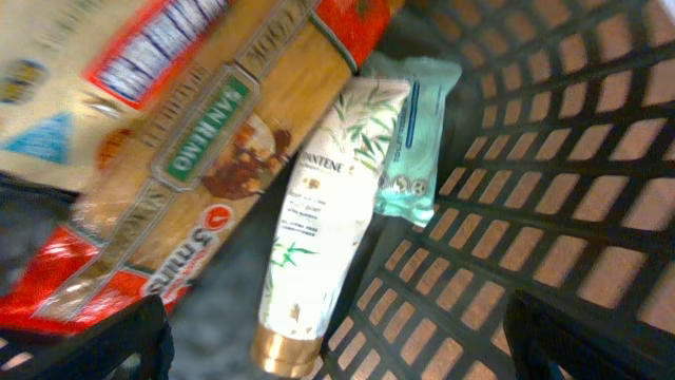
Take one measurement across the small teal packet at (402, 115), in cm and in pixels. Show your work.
True size ≈ 12.2 cm
Opposite edges: (384, 214), (413, 58)
Apparent size = √((413 - 384)² + (214 - 58)²) = 159 px
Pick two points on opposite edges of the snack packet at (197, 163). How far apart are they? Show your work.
True size ≈ 7.8 cm
Opposite edges: (144, 122), (251, 205)
Apparent size = √((251 - 144)² + (205 - 122)²) = 135 px
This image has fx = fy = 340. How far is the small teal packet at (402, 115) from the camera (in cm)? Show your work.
Depth = focal length · true size / apparent size = 340 · 12.2 / 159 = 26.1 cm
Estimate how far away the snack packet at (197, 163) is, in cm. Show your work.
Depth = focal length · true size / apparent size = 340 · 7.8 / 135 = 19.6 cm
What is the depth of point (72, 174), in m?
0.184
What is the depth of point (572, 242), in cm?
15.9
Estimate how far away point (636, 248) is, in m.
0.135
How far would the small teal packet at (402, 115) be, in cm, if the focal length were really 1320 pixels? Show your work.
Depth = focal length · true size / apparent size = 1320 · 12.2 / 159 = 101.3 cm
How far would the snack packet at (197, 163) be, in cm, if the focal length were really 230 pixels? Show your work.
Depth = focal length · true size / apparent size = 230 · 7.8 / 135 = 13.3 cm
